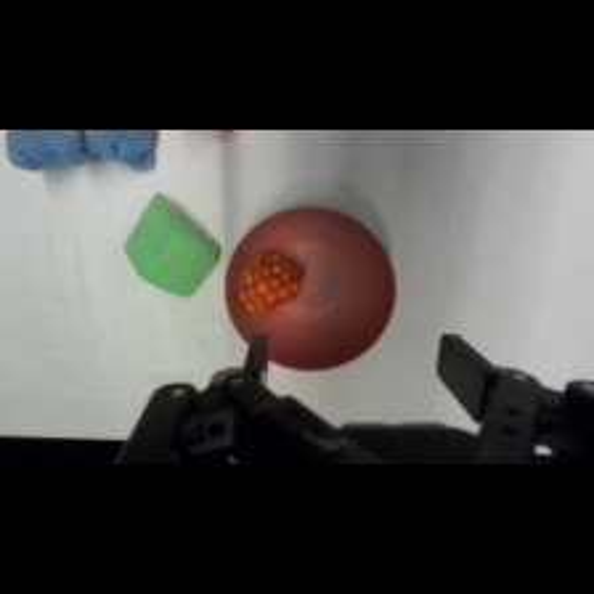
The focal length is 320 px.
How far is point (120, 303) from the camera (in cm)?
41.4
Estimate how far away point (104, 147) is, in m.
0.321
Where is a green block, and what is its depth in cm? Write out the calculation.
Pixel: (171, 245)
Edges: (138, 224), (203, 278)
Span in pixels = √((203 - 138)² + (278 - 224)²) = 85 px
True span ≈ 9.4 cm
Distance from the camera = focal length · true span / span in pixels = 320 · 9.4 / 85 = 35.4 cm
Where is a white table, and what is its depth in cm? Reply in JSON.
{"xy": [505, 226], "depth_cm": 34.9}
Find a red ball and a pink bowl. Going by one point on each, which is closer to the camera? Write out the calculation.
Red ball: at (269, 282), depth ≈ 32.9 cm
Pink bowl: at (348, 308), depth ≈ 37.5 cm
Compare the depths: 32.9 < 37.5
Answer: red ball
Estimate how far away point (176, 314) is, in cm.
41.1
